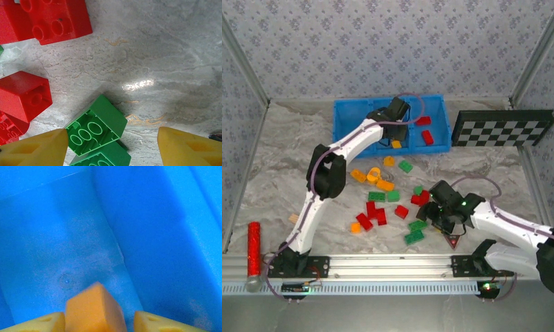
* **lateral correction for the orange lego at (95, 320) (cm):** left by 0.2
